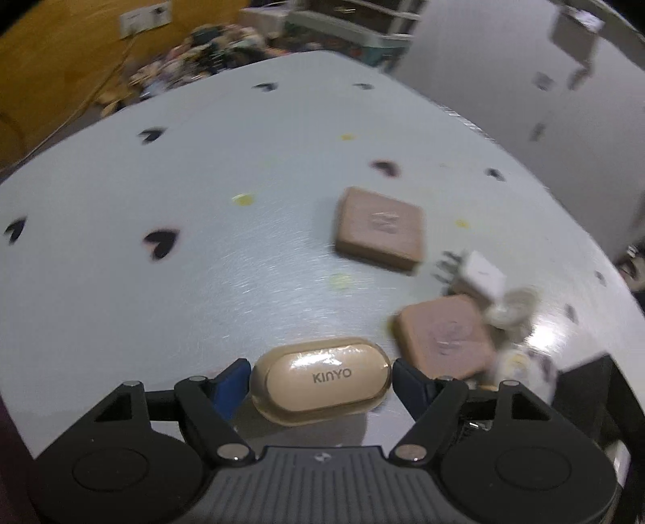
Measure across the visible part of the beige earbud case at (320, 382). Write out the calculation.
Physical size ≈ 3.9 cm
Edge pixels: (314, 340), (326, 419)
Apparent size = √((326 − 314)² + (419 − 340)²) = 80 px
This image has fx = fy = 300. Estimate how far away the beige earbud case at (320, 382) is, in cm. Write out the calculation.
Distance from the camera = focal length × physical size ÷ apparent size = 300 × 3.9 ÷ 80 = 14.6 cm
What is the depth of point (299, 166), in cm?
27.8
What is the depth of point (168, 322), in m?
0.188
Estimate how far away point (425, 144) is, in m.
0.353
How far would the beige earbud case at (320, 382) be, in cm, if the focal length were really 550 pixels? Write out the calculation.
Distance from the camera = focal length × physical size ÷ apparent size = 550 × 3.9 ÷ 80 = 26.8 cm
